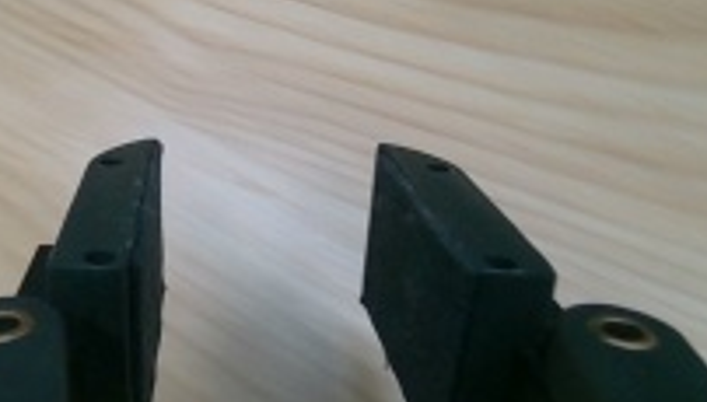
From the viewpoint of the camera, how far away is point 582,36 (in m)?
0.16

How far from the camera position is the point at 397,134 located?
147 millimetres

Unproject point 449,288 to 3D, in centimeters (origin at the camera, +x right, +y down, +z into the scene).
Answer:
(0.9, 0.9, 8.0)

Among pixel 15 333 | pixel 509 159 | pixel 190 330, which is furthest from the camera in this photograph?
pixel 509 159

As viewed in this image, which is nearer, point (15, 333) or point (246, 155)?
point (15, 333)

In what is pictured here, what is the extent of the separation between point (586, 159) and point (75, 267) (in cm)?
10.4

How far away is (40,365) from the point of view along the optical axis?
6.0cm

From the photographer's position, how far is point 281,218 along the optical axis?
0.449ft

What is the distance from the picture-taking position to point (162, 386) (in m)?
0.12

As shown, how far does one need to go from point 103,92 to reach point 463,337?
0.326ft

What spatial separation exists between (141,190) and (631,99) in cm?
10.4

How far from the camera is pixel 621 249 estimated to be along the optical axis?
13.9cm

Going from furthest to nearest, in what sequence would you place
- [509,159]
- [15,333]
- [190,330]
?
[509,159] > [190,330] > [15,333]

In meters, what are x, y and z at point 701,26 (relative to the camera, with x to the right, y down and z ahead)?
(0.067, -0.035, 0.164)

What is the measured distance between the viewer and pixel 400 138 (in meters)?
0.15

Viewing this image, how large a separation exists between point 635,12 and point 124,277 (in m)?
0.13

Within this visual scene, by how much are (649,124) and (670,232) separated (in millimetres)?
22

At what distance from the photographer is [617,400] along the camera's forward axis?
0.07 m

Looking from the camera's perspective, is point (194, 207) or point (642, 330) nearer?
point (642, 330)

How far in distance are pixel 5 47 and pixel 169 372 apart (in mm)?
81

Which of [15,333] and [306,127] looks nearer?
[15,333]

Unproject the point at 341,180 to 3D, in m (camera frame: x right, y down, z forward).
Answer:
(-0.003, -0.004, 0.142)

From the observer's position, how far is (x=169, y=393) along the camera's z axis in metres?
0.12
